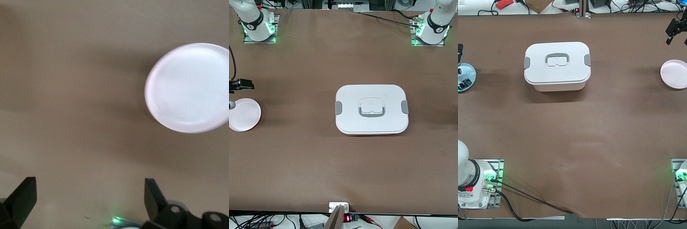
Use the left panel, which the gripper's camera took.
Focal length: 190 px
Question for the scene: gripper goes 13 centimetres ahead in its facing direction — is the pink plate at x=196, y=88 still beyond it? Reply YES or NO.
YES.
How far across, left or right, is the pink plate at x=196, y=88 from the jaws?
Right 7.9 inches.
